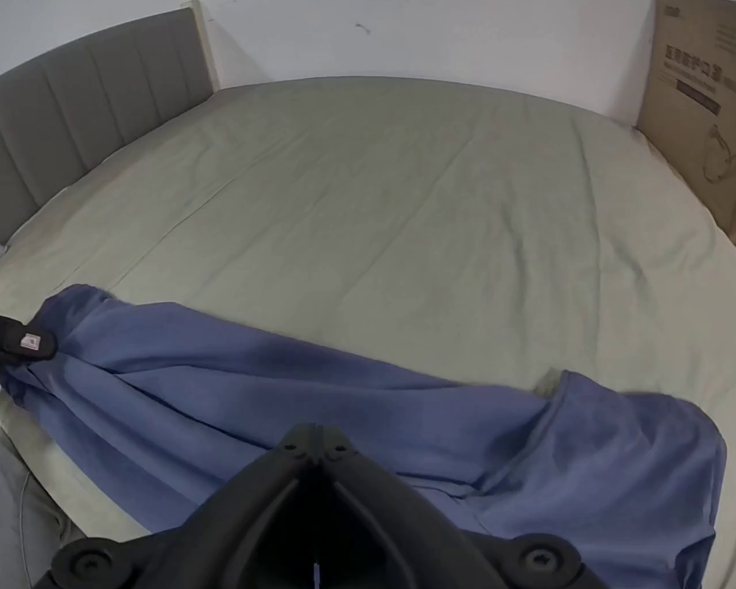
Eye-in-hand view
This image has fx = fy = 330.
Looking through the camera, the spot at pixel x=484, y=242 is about thirty-three centimetres away.
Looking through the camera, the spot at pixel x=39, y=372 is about nineteen centimetres away.
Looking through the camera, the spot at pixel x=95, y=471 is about sixteen centimetres away.
